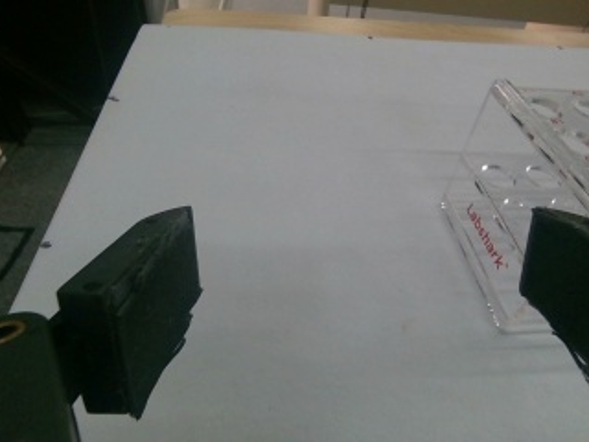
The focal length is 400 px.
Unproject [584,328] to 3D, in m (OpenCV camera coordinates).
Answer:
(0.060, 0.022, 0.078)

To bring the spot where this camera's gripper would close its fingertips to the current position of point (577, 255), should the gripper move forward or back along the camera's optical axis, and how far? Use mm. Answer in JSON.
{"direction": "back", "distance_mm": 31}

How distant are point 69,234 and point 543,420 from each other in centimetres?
21.1

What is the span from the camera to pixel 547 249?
0.088 meters

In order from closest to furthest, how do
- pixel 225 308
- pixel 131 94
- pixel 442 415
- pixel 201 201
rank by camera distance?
pixel 442 415 < pixel 225 308 < pixel 201 201 < pixel 131 94

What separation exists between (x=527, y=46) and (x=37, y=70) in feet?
4.165

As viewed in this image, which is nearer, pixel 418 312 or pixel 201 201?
pixel 418 312

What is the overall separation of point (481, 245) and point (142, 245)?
0.513 ft

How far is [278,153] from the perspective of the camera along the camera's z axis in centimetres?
23.9

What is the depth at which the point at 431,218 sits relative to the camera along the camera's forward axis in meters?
0.210

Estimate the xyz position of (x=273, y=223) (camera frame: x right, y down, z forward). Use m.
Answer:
(-0.010, 0.001, 0.201)

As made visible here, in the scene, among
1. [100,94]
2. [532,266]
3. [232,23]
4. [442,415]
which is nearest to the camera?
[532,266]

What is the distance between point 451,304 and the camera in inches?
6.82

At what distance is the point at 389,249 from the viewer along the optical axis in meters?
0.193

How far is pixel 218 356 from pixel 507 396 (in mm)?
110

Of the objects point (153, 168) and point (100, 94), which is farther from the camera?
point (100, 94)

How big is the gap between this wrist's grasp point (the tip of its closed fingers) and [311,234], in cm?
8.7

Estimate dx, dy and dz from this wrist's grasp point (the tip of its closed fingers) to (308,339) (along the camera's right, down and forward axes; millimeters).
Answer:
(-11, 45, 47)

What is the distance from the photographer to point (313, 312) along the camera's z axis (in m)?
0.167

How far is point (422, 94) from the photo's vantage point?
0.990 feet

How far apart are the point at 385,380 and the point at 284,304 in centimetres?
5.0

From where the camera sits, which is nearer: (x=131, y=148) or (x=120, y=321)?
(x=120, y=321)

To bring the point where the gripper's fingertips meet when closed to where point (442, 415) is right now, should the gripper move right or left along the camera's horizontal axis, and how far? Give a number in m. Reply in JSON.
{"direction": "right", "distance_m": 0.037}

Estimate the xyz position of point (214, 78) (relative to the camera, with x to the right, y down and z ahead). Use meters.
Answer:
(-0.058, -0.104, 0.295)

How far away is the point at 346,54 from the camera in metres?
0.339

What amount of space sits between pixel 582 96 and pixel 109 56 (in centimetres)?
132.1

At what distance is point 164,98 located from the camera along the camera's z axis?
0.272 metres
